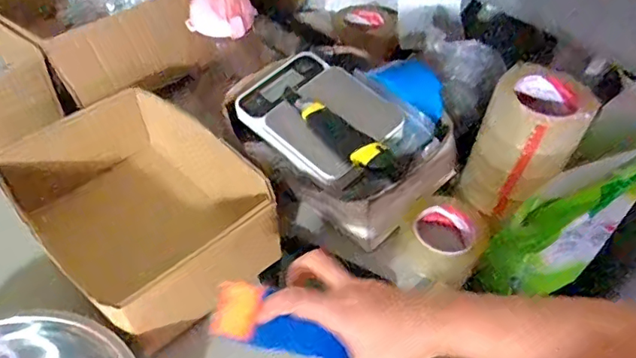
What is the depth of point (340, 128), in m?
0.676
